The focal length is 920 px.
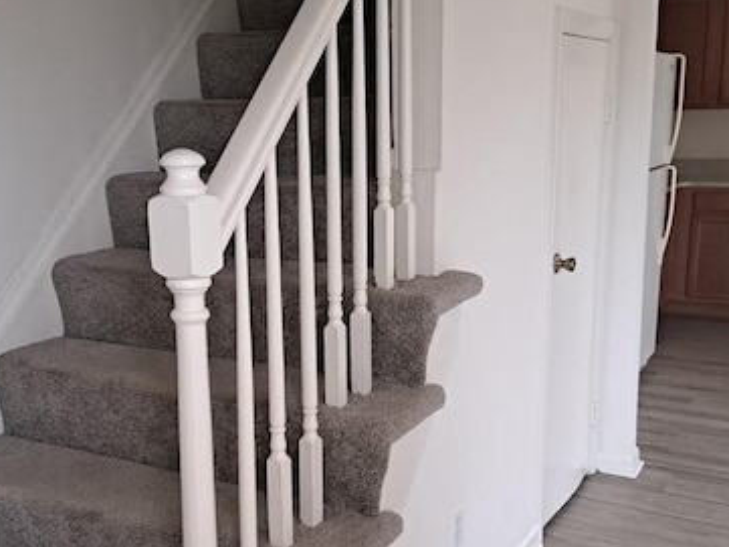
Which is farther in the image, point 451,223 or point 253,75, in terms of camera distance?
point 253,75

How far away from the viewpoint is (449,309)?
2123 mm

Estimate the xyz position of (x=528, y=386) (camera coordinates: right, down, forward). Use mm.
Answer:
(522, 366, 2981)

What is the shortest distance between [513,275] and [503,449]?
0.53m

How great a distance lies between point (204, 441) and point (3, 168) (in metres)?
1.35

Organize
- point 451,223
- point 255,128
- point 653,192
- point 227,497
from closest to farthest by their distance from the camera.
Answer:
point 255,128
point 227,497
point 451,223
point 653,192

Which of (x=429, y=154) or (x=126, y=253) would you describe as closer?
(x=429, y=154)

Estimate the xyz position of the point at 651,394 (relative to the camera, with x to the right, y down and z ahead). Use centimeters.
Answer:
(153, 65, 501)

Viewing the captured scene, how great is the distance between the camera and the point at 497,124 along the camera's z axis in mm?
2543

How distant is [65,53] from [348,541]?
1.67m

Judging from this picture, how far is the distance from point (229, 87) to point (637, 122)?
167 cm

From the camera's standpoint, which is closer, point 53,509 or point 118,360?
point 53,509

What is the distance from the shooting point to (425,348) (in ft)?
6.71

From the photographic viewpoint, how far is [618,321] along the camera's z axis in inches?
152

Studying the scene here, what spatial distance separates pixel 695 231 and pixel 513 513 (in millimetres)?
4360

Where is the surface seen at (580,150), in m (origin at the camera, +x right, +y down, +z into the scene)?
(0.77, -0.43, 3.40)

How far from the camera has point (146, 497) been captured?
2.00 meters

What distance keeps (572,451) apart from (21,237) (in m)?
2.27

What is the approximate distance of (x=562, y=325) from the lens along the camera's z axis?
3.40m

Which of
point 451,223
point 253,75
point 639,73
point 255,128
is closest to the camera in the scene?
point 255,128

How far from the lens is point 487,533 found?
2.73 meters

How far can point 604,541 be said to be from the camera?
328 cm

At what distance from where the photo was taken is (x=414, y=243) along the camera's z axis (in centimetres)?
220
